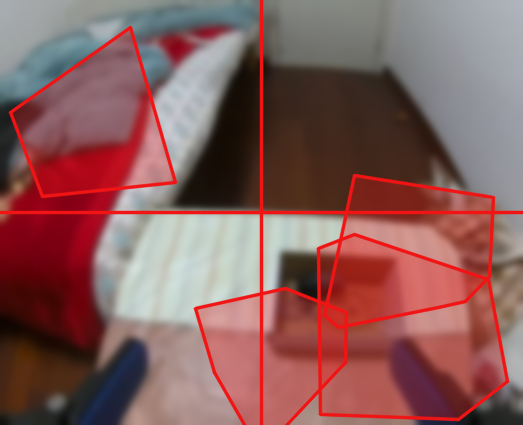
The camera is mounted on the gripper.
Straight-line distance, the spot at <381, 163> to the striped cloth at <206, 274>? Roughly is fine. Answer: Approx. 1128 mm.
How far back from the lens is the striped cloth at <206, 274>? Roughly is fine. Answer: Approx. 453 mm.
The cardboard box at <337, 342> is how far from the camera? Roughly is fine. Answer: Approx. 330 mm.
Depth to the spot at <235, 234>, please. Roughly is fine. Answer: Approx. 504 mm.
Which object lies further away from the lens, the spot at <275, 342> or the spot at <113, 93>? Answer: The spot at <113, 93>.
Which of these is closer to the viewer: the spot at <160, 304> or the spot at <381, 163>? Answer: The spot at <160, 304>.
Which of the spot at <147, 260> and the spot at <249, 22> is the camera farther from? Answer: The spot at <249, 22>.
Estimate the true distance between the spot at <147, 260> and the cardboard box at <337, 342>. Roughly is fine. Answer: Approx. 334 mm.
